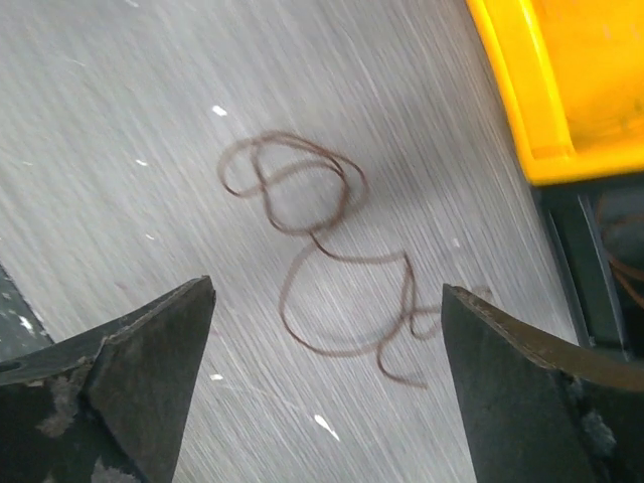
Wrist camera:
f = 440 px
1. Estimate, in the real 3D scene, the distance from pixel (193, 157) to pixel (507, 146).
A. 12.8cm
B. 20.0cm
B
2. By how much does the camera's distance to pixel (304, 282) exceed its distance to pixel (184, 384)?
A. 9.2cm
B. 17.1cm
B
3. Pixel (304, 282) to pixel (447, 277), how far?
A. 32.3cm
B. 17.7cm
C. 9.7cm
C
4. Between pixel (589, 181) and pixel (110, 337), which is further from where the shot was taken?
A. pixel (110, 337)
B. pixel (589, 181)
B
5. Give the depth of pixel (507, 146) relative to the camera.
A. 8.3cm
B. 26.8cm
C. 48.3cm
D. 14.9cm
B
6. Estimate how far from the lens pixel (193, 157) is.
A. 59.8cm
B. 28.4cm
B
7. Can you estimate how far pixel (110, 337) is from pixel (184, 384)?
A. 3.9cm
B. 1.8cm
A
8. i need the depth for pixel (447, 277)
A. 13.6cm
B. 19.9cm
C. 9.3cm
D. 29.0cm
D
